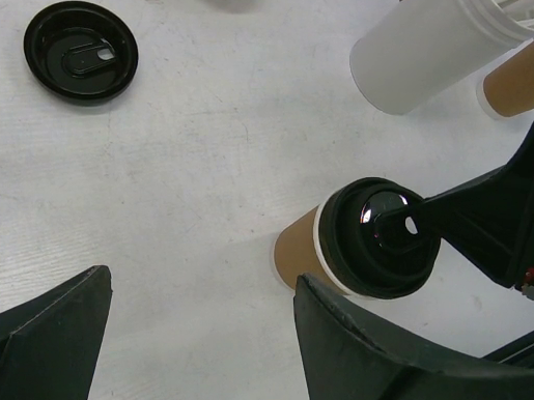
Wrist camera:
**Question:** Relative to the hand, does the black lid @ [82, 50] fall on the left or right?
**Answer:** left

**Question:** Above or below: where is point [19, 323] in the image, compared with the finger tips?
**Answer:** below

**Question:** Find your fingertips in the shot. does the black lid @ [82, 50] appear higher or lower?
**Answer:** higher

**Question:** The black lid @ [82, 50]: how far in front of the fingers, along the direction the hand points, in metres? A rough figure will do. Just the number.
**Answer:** 0.26

